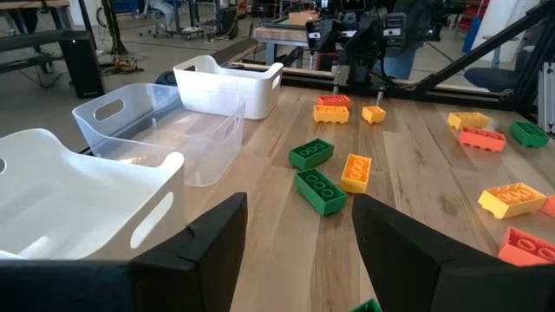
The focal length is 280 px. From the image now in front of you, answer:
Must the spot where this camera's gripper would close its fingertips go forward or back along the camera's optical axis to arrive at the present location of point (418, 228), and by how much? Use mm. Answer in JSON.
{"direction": "back", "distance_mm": 34}

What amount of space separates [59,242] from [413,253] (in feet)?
1.065

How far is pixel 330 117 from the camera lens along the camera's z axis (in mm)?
540

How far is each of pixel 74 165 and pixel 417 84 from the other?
69.6 cm

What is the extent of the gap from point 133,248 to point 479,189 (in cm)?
41.9

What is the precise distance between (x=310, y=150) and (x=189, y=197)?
181 millimetres

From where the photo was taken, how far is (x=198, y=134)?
477mm

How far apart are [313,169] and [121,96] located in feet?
1.019

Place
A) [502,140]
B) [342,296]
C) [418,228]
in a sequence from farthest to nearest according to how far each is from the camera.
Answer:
[502,140] > [342,296] > [418,228]

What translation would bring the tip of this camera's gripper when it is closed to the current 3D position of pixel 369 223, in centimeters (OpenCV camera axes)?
(1.9, 0.2, -1.9)

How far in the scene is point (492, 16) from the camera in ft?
10.684

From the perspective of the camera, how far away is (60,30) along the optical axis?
2.774 m

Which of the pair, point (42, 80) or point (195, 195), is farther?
point (42, 80)

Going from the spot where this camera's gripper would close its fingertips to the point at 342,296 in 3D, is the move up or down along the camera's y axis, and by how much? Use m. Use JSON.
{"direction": "down", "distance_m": 0.099}

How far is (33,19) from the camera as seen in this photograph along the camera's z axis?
9.155 feet

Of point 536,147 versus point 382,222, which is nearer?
point 382,222

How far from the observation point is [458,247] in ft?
0.216

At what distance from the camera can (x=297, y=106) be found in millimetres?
615

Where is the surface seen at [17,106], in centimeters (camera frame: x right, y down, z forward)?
(-252.2, -50.7, 267.9)

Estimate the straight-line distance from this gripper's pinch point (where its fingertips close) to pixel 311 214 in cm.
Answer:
22.1

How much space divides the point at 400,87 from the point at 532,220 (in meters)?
0.422

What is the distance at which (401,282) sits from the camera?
74 millimetres

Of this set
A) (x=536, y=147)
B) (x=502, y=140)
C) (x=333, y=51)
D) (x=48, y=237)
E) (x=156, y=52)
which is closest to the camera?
(x=48, y=237)

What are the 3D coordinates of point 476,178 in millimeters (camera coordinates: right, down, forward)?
(283, 29, 399)

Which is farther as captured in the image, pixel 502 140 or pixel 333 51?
pixel 333 51

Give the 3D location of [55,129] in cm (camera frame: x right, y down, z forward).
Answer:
(-188.3, -24.5, 233.0)

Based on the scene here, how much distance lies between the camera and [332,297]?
0.238 metres
